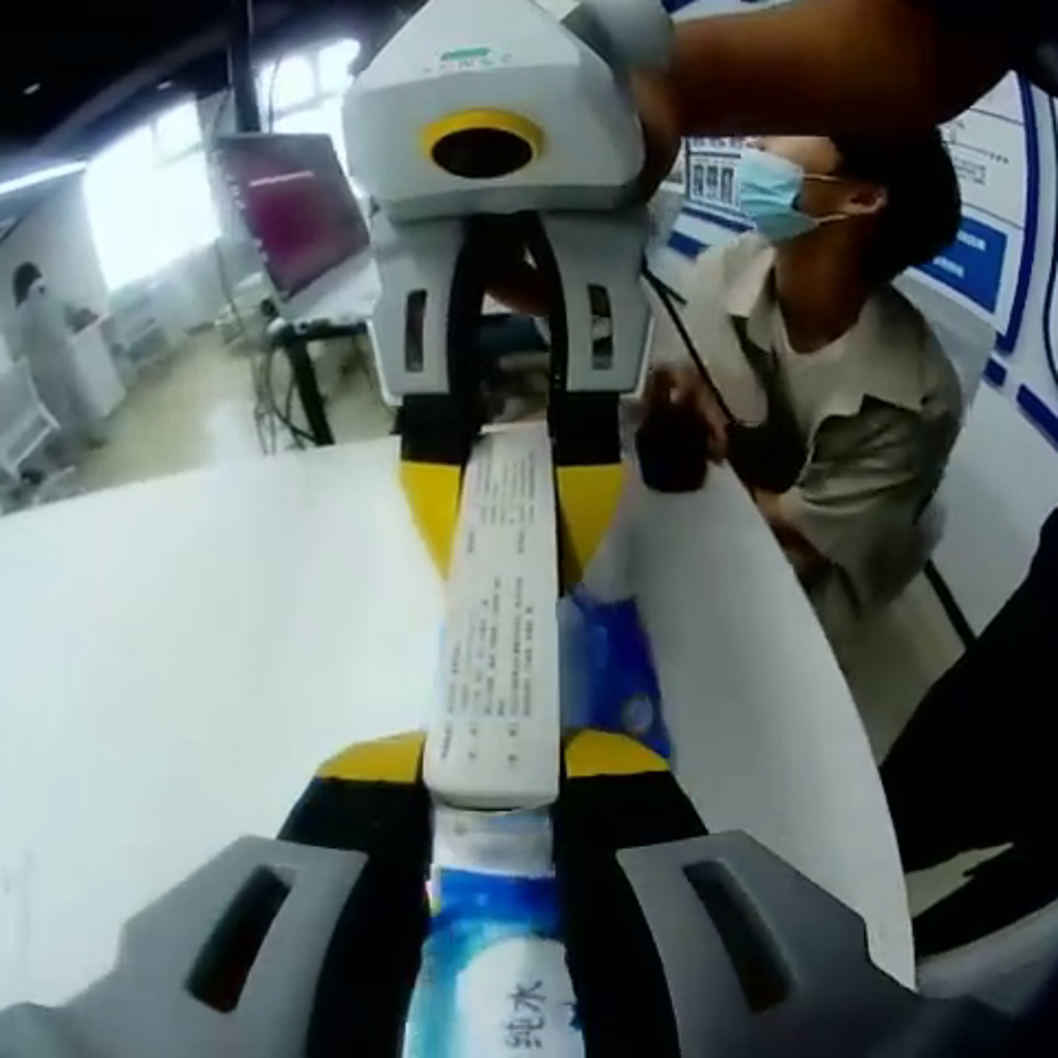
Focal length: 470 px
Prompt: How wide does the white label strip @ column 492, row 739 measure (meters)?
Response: I'd put it at 0.025 m.

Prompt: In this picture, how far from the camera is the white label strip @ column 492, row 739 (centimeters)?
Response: The camera is 8.8 cm from the white label strip @ column 492, row 739.

